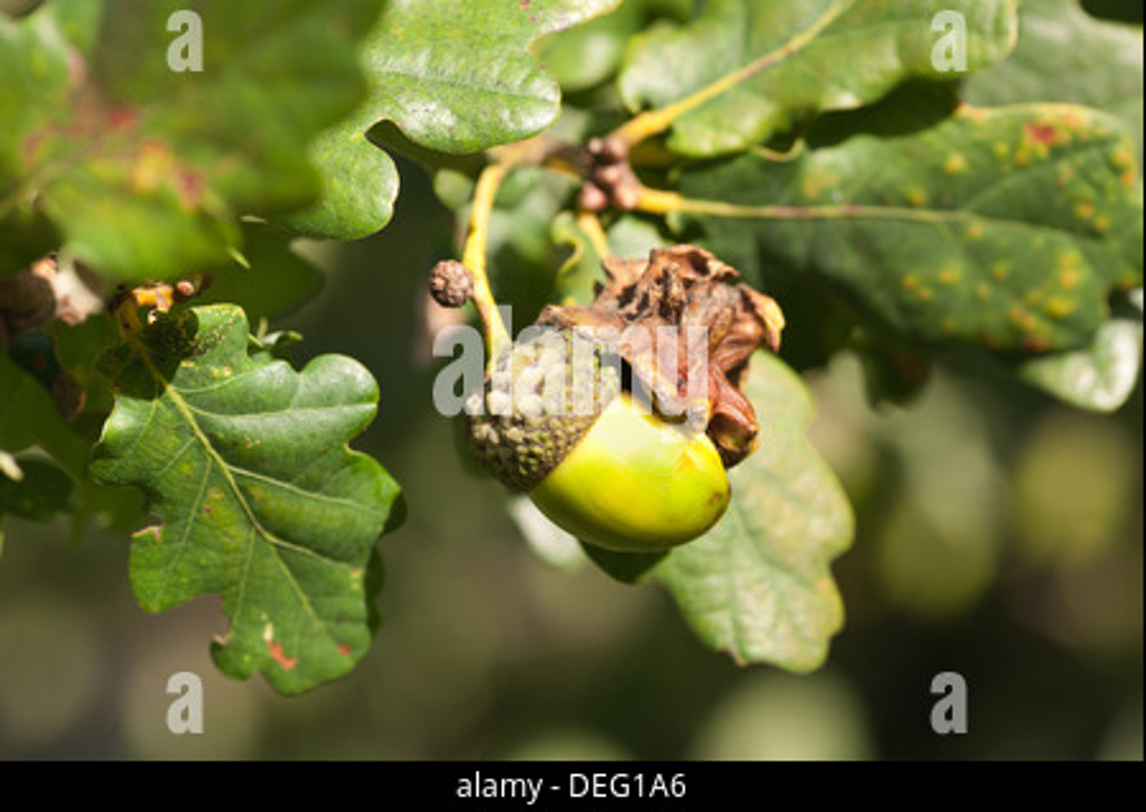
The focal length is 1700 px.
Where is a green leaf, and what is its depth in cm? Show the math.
Position in the image: (250, 490)
Opposite edges: (174, 316), (332, 678)
Apparent size = sqrt((332 - 174)^2 + (678 - 316)^2) = 395 px
Actual size ≈ 3.9 cm
Distance = focal length * actual size / apparent size = 1700 * 3.9 / 395 = 16.8 cm
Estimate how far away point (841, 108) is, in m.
0.183
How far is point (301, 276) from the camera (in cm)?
20.5
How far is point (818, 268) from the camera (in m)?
0.193
